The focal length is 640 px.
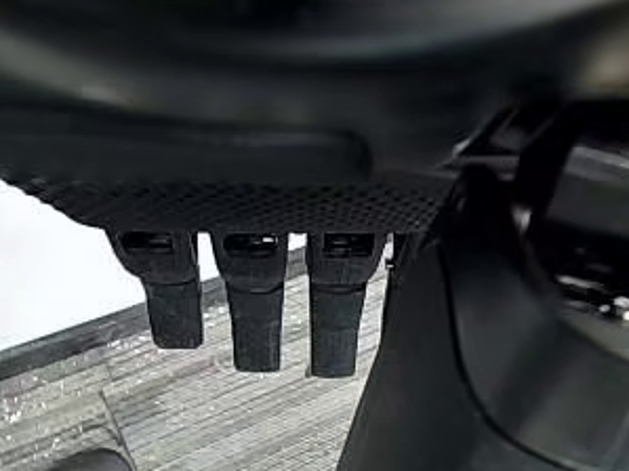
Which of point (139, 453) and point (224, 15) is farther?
point (139, 453)

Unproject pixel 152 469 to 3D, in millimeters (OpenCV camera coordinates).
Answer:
(-151, 218, 568)

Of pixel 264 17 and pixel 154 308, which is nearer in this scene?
pixel 264 17

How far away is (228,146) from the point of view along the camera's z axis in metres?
0.06

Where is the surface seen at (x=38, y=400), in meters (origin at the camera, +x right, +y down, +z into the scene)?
(-0.249, 0.149, 0.560)

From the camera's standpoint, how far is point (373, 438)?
6.2cm

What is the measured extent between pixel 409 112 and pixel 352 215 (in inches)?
1.35

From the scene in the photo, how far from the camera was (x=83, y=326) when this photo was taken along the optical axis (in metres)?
0.57

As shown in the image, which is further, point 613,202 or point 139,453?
point 139,453

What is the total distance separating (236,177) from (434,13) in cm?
2.4

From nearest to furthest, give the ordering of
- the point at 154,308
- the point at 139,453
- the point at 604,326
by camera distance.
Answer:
the point at 604,326
the point at 154,308
the point at 139,453

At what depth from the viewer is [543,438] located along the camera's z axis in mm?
50

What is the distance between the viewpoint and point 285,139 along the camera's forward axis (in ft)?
0.19

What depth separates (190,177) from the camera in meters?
0.07

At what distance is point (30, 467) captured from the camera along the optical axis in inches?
21.15

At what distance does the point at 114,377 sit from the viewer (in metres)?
0.58

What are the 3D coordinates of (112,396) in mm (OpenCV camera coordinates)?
(-188, 149, 577)

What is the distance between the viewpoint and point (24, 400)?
1.828 feet

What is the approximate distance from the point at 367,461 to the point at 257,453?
1.900ft

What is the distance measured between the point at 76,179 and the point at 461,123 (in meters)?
0.04

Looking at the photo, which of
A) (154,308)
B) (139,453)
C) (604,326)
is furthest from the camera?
(139,453)

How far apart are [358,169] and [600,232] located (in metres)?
0.02
